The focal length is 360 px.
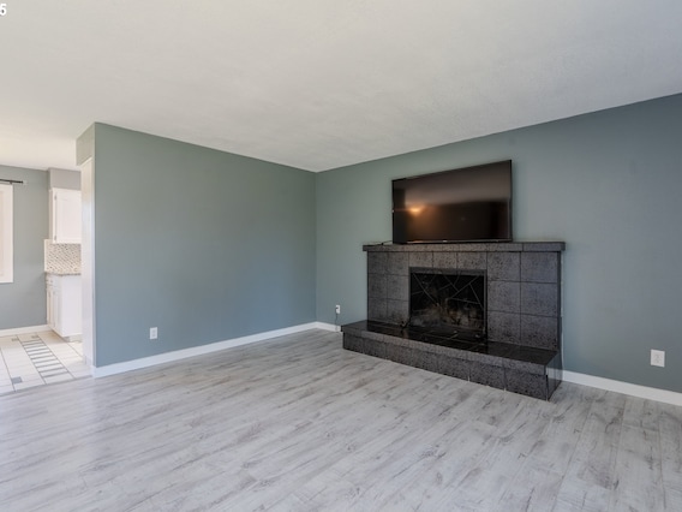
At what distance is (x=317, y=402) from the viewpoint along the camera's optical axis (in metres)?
2.92

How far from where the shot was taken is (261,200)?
4.86 m

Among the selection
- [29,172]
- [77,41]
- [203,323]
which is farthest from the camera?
[29,172]

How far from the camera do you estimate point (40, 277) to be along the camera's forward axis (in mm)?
5455

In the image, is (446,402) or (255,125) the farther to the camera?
(255,125)

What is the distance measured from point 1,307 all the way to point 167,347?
321cm

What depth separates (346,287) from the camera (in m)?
5.23

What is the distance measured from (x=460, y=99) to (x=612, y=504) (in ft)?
9.05

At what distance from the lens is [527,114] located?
328cm

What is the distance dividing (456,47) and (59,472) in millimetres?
3329

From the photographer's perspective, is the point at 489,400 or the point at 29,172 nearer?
the point at 489,400

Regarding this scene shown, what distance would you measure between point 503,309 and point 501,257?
0.52 meters

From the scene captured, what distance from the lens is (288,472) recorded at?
1988mm

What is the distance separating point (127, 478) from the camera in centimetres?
192

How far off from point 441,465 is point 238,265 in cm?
334

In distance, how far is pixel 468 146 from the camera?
402 centimetres

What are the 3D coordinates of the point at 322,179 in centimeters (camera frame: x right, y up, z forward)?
(-29, 117, 554)

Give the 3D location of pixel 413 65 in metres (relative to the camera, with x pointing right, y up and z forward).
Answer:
(0.48, 1.27, 2.42)

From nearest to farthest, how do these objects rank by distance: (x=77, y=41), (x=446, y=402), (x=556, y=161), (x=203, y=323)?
(x=77, y=41)
(x=446, y=402)
(x=556, y=161)
(x=203, y=323)

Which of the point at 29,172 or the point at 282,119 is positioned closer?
the point at 282,119

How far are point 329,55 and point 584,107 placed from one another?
232cm

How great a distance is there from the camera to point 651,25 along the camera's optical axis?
2.01 m

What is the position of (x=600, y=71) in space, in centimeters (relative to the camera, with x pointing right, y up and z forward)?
(178, 126, 251)
